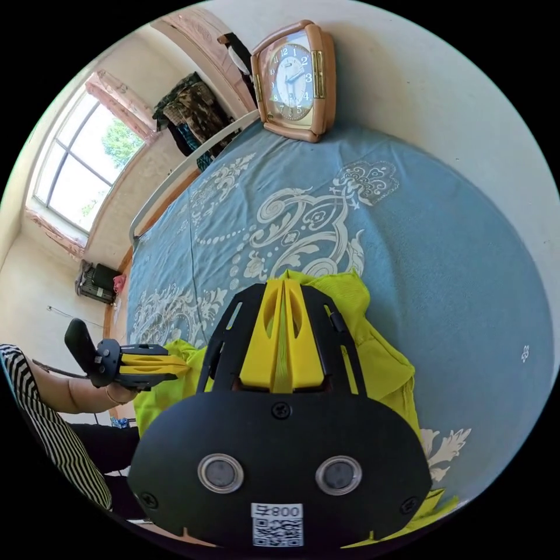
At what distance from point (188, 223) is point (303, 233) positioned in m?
0.39

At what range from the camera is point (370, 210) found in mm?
203

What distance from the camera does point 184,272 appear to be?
34.9 cm

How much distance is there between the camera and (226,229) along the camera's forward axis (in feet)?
1.09

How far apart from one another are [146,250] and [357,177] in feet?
2.53

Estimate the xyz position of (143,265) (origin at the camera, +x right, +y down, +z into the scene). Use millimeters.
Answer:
(-546, -72, 502)

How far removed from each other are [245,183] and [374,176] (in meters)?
0.30

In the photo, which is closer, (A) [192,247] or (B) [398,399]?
(B) [398,399]

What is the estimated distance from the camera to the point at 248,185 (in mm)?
357

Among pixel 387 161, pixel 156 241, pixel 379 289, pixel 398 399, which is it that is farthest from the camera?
pixel 156 241

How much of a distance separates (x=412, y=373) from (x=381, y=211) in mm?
207

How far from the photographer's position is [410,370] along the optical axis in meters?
0.11

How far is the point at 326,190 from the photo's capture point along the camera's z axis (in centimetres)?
25.2

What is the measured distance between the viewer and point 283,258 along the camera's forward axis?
0.800 ft

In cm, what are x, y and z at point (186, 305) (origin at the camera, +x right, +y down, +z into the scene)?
(-20.0, 4.6, 30.7)

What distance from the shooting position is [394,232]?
7.09 inches

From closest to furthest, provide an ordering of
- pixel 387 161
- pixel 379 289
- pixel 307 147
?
pixel 379 289 < pixel 387 161 < pixel 307 147

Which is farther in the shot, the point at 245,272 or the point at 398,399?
the point at 245,272

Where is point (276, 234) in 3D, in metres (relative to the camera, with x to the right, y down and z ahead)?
(-0.009, -0.082, 0.265)

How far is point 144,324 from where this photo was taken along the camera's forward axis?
366 mm

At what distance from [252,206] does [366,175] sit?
0.23m

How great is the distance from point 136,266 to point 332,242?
779mm

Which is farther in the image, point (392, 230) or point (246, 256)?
point (246, 256)
